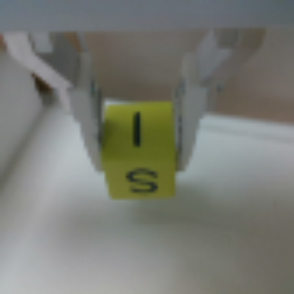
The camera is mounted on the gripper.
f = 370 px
[request] Do you know how wide the yellow block is?
[reply] Maybe 3.6cm.
[request] length the yellow block please
[reply] I'd put the yellow block at 5.5cm.
